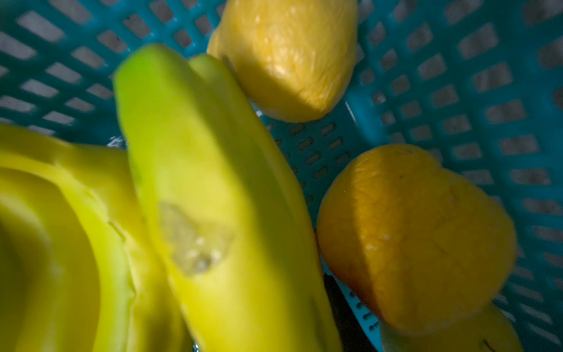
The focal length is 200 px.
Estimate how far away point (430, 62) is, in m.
0.07
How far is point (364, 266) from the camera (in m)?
0.07
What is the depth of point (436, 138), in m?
0.08
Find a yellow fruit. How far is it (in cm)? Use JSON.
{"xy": [417, 237], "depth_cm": 6.1}
